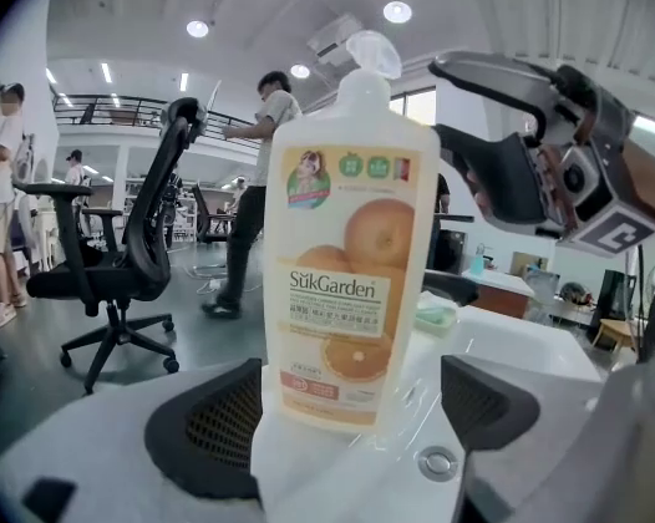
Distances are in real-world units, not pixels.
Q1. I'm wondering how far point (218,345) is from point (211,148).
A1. 5.47 m

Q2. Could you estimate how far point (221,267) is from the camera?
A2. 2.40 m

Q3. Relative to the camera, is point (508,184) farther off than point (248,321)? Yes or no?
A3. no

